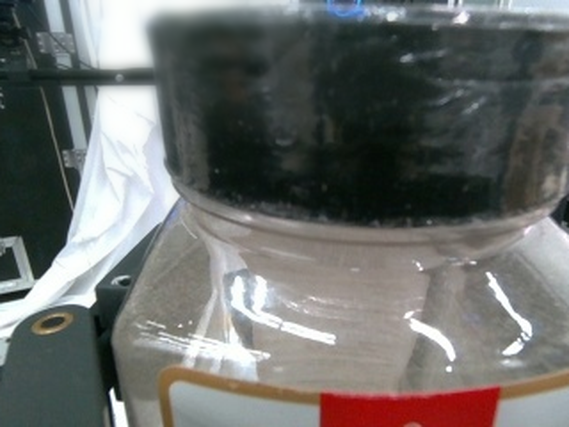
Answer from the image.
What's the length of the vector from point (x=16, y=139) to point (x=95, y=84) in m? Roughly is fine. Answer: The distance is about 0.8 m.
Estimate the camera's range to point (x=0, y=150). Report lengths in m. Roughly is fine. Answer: About 1.5 m from the camera.
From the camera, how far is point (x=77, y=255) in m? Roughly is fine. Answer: Roughly 1.7 m from the viewpoint.
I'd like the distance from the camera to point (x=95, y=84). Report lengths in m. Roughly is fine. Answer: Close to 1.0 m.
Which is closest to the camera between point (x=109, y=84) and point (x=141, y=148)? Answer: The closer one is point (x=109, y=84).
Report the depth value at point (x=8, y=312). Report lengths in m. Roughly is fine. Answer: The camera is 1.7 m from point (x=8, y=312).
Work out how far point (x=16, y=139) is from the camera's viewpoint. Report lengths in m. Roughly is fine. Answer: Maybe 1.6 m.
